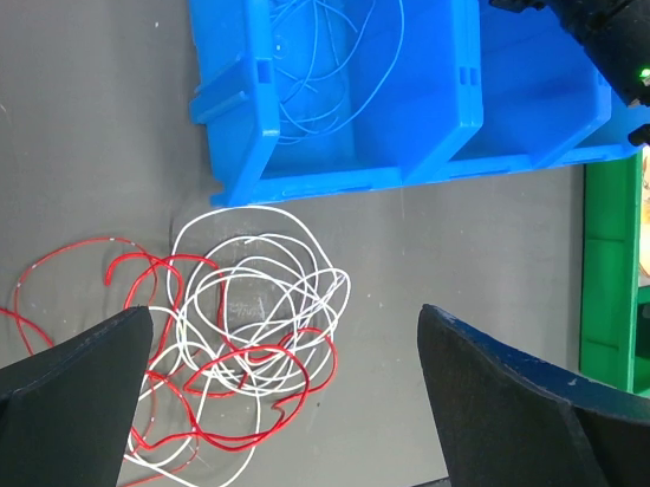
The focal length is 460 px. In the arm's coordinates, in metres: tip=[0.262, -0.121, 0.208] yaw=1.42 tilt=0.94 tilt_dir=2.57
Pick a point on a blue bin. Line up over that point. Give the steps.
Blue bin: pixel (422, 115)
Where the gripper would land: (152, 277)
Gap right in the image ≈ 0.171 m
Gap up in the image ≈ 0.111 m
Image right, in the arm's axes = (cos(yaw), sin(yaw)) = (cos(1.42), sin(1.42)) = (0.150, 0.989)
Image up, in the arm's axes = (-sin(yaw), cos(yaw)) = (-0.989, 0.150)
Move = gap right × image right + gap up × image up = 0.171 × (0.150, 0.989) + 0.111 × (-0.989, 0.150) = (-0.084, 0.186) m
Goal = tip + move = (0.262, -0.121) + (-0.084, 0.186) = (0.178, 0.065) m
Distance to move = √((-0.084)² + 0.186²) = 0.204 m
Lined up before the move (within 0.02 m)? 0.204 ≥ 0.02, so no
